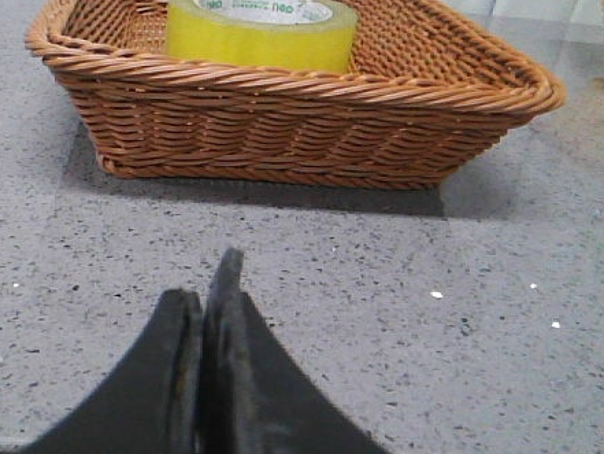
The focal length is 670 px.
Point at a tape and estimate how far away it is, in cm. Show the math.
Location: (262, 25)
Edge pixels: (168, 19), (353, 35)
Span in the image = sqrt((353 - 168)^2 + (35 - 19)^2) = 186 px
Real span ≈ 10.4 cm
Depth = focal length * real span / span in the image = 670 * 10.4 / 186 = 37.5 cm
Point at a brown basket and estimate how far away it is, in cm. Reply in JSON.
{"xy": [293, 93], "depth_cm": 27.2}
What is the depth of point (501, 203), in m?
0.339
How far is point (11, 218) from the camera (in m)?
0.280
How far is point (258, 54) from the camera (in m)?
0.349
